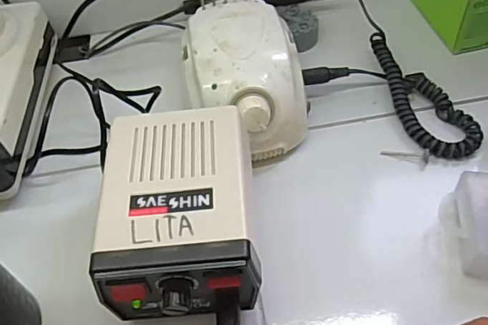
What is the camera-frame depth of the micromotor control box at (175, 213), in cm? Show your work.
Edges: (176, 110), (176, 315)
Physical size across the view ~ 14.7 cm
Size in the image = 315 - 110 = 205 px
Focal length ~ 480 px
Distance = focal length * physical size / size in the image = 480 * 14.7 / 205 = 34.4 cm
